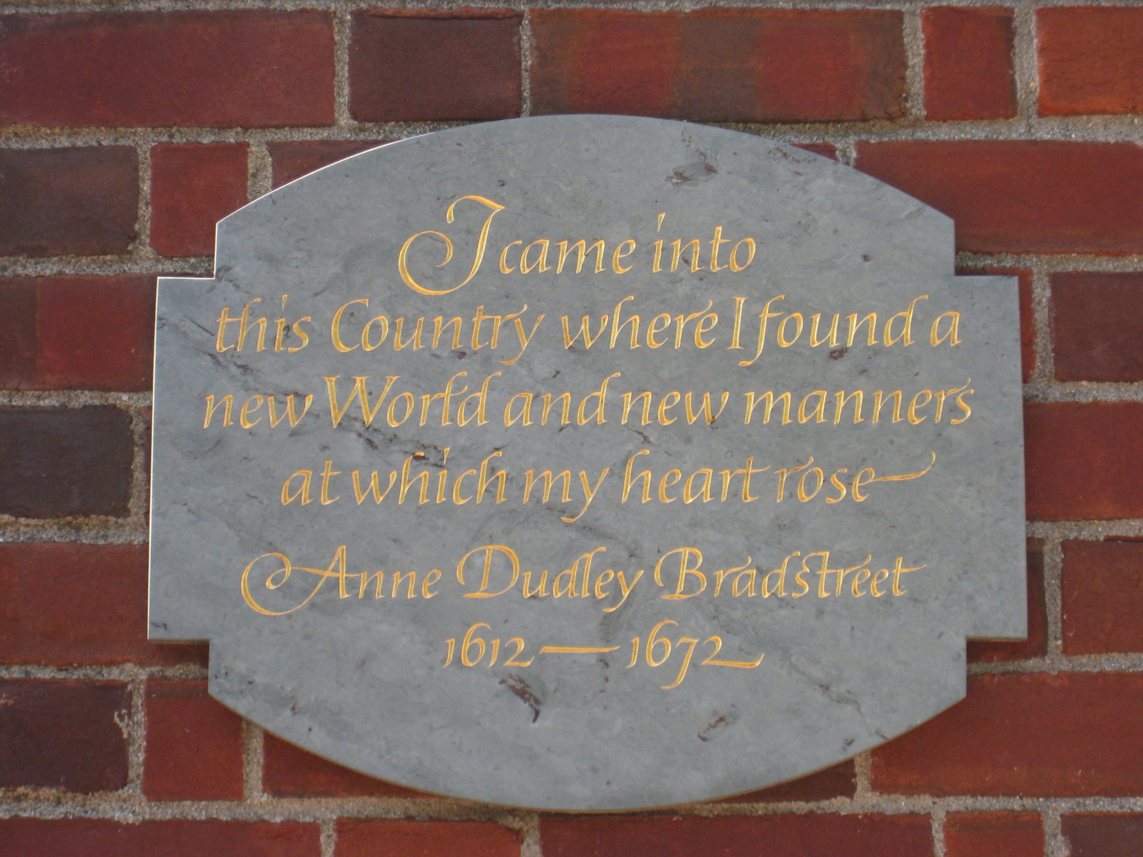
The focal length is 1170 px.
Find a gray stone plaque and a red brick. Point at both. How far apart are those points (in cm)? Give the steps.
Gray stone plaque: at (589, 459), depth ≈ 61.2 cm
Red brick: at (720, 64), depth ≈ 64.2 cm
Offset across the image ≈ 22.9 cm
Depth offset = 64.2 - 61.2 = 3.0 cm
Total distance = √(offset across the image² + depth offset²) = √(22.9² + 3.0²) = 23.1 cm
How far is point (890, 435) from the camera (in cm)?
61.2
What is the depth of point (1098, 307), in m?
0.638
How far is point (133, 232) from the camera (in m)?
0.643
